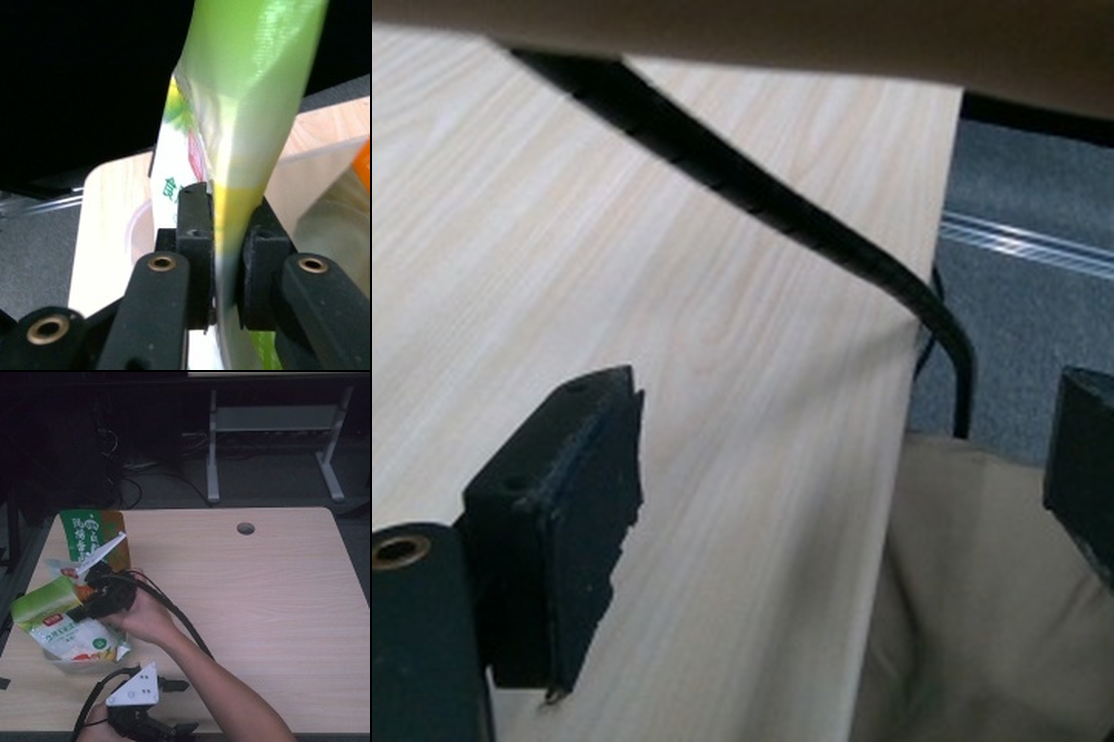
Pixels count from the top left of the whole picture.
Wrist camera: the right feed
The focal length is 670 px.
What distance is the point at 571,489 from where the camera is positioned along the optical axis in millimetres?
77

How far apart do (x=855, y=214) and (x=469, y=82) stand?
20.7 cm

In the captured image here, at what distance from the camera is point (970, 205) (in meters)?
1.396

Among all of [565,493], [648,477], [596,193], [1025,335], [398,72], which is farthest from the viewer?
[1025,335]

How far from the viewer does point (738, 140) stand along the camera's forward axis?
32.1 cm

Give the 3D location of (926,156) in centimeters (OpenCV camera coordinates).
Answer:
(9.0, -10.5, 32.1)

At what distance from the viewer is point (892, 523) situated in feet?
0.853

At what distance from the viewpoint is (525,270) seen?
0.254 meters

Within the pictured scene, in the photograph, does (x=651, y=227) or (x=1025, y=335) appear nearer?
(x=651, y=227)

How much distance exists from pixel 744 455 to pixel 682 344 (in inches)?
1.95

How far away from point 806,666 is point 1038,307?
3.896ft

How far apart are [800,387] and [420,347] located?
0.412ft

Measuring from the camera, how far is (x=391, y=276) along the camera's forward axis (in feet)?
0.813

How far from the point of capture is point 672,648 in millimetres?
167

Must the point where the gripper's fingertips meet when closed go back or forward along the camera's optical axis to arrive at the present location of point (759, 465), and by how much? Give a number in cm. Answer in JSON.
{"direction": "forward", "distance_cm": 9.0}

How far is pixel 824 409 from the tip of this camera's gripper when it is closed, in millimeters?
105

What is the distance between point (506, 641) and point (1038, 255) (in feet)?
4.596

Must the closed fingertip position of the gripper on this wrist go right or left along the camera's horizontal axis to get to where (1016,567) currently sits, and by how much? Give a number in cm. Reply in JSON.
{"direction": "right", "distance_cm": 8.7}

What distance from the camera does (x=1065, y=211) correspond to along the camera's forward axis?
140.6 centimetres

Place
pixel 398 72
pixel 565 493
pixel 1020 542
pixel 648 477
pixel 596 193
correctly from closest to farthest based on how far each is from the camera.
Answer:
1. pixel 565 493
2. pixel 648 477
3. pixel 1020 542
4. pixel 596 193
5. pixel 398 72

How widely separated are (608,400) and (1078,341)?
4.032 feet

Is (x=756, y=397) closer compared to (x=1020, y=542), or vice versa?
(x=756, y=397)

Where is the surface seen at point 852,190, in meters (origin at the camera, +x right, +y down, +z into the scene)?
(0.050, -0.081, 0.299)

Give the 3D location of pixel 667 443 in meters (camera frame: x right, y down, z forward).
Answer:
(-0.023, 0.022, 0.206)

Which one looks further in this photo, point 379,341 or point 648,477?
point 379,341

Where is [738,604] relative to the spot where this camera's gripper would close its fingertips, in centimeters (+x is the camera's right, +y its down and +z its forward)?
(-1.8, 5.3, 6.1)

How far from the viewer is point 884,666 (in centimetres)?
23.5
